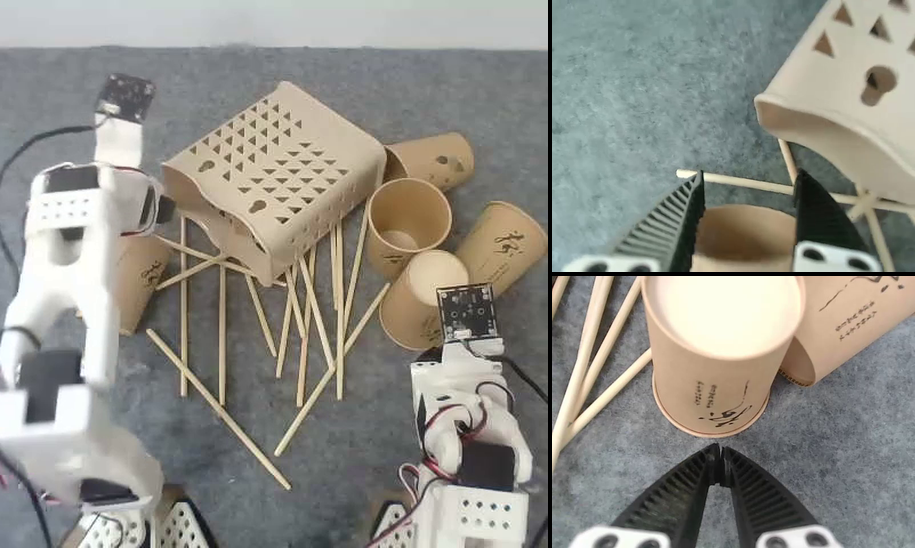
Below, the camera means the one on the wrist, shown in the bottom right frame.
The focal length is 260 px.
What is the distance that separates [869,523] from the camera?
0.511ft

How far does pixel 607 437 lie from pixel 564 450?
0.076 feet

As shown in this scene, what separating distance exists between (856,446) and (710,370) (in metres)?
0.124

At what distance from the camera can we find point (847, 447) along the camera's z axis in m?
0.166

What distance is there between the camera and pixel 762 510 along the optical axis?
0.088 meters

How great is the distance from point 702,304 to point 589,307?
11.7 cm

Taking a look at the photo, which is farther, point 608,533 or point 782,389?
point 782,389

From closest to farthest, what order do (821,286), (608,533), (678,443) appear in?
(608,533), (821,286), (678,443)

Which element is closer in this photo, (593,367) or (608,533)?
(608,533)

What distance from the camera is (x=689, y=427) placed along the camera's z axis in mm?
150

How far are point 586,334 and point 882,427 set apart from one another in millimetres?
198

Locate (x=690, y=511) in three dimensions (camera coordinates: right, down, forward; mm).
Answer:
(-17, 34, 88)

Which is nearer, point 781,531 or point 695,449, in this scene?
point 781,531

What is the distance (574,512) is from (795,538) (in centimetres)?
12.2

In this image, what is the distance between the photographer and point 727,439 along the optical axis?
15.7cm

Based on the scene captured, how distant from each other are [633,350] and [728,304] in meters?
0.102

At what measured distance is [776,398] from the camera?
6.60 inches

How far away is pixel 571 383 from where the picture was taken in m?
0.147

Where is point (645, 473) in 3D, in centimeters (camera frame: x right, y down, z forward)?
(-5.3, 3.5, 14.4)

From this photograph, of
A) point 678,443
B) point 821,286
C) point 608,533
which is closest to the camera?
point 608,533

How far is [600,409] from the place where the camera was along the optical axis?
0.147 meters

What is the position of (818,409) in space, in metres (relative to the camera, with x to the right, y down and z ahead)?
(0.052, -0.001, 0.170)

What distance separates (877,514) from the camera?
0.517 feet
